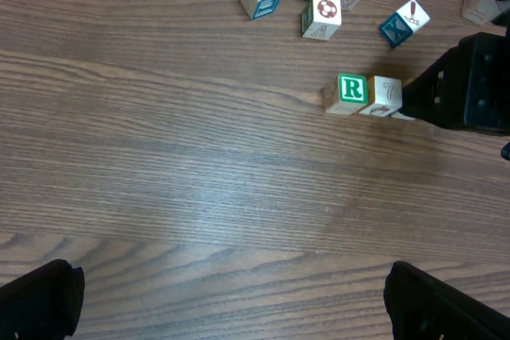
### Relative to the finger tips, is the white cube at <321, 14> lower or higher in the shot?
Higher

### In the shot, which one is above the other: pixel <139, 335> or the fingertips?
The fingertips

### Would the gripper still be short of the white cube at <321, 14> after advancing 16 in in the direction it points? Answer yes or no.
No

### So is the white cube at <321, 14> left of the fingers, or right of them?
Right

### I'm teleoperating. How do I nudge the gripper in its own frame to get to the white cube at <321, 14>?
3.9 in right, 3.1 in up, 10.8 in forward

